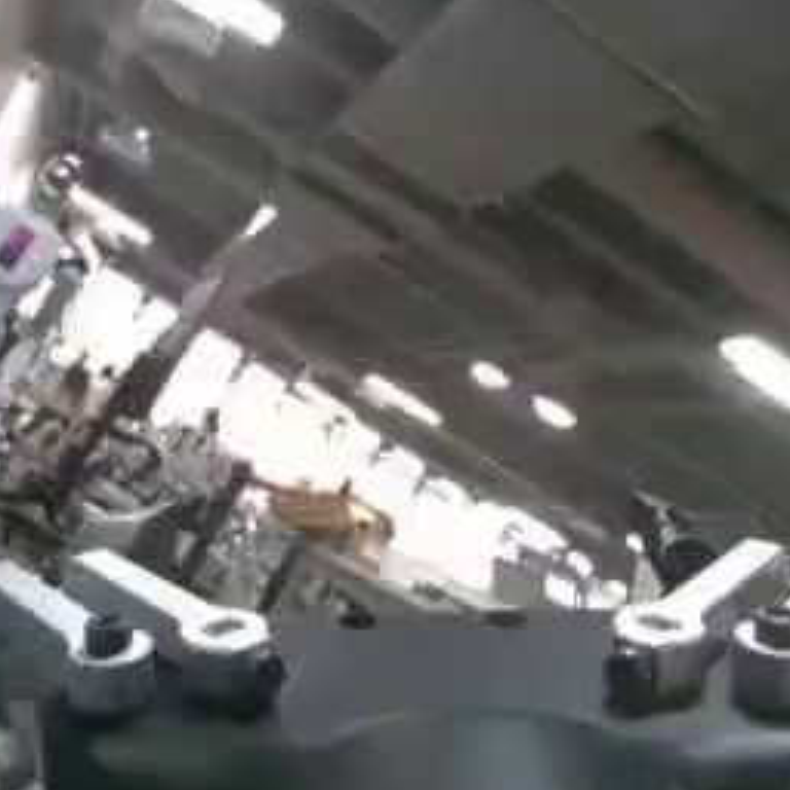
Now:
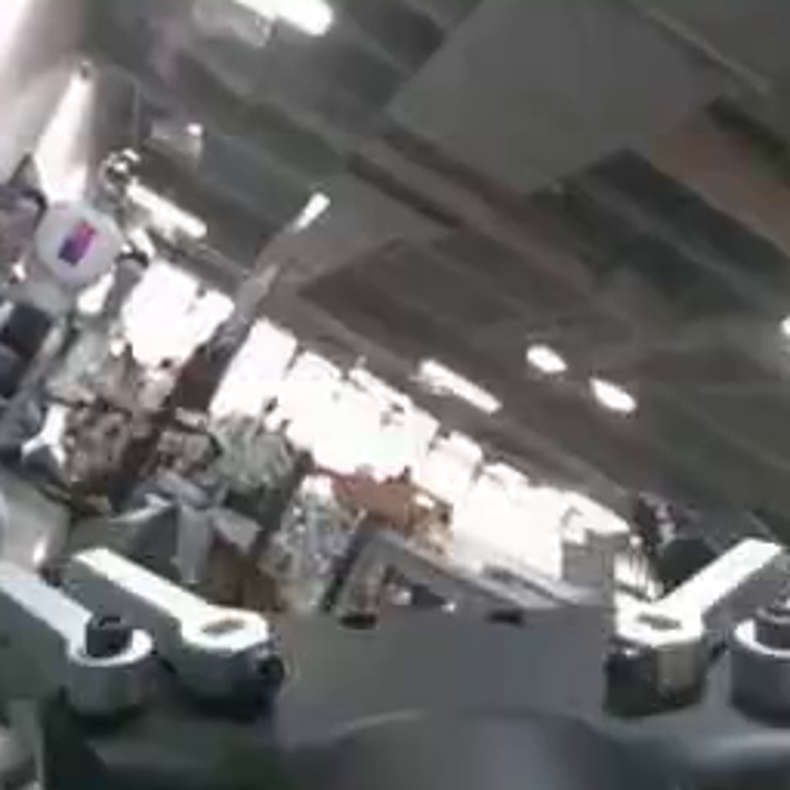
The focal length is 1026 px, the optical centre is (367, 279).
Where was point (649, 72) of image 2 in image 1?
[594, 94]
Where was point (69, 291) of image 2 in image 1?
[7, 295]
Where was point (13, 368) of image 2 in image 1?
out of view
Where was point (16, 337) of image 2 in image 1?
out of view
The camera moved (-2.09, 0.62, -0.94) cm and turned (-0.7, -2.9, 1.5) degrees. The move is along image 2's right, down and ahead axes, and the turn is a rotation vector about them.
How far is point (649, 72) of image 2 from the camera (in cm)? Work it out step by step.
In image 1: (594, 94)
Lens distortion: small
Without the rotation = (594, 94) rotated by (0.7, 2.9, -1.5) degrees = (645, 72)
Disparity in x = 645 - 649 = -4 px, too small to triangulate
Depth by eye ≈ 440.7 cm
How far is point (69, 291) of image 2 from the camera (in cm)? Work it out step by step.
In image 1: (7, 295)
Lens distortion: small
Without the rotation = (7, 295) rotated by (0.7, 2.9, -1.5) degrees = (65, 291)
Disparity in x = 65 - 69 = -4 px, too small to triangulate
Depth by eye ≈ 389.8 cm
